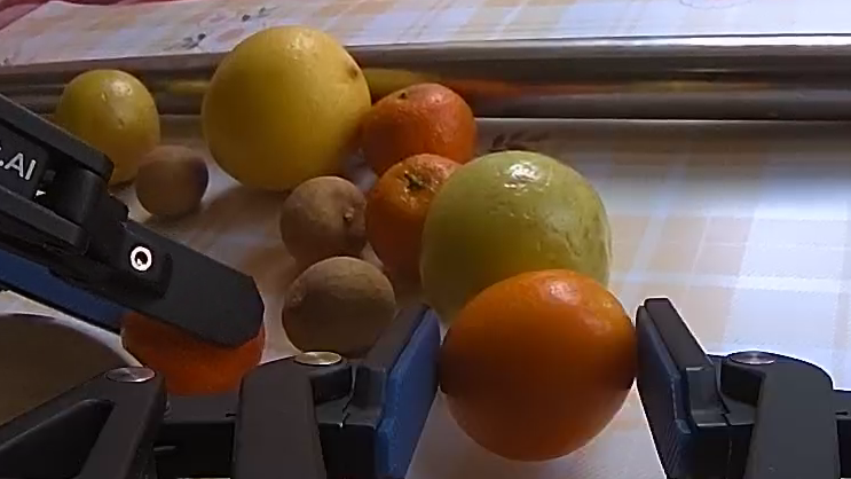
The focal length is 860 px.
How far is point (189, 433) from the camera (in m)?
0.085
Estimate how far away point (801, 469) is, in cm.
7.2
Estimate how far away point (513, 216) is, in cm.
18.8
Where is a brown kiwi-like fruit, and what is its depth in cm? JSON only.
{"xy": [324, 216], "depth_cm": 24.1}
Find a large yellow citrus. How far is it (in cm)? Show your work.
Position in the image: (286, 101)
Edges: (246, 183), (321, 33)
Span in the image = √((321 - 246)² + (183 - 33)²) = 168 px
Physical span ≈ 5.8 cm
Distance from the camera = focal length × physical span / span in the image = 860 × 5.8 / 168 = 29.7 cm
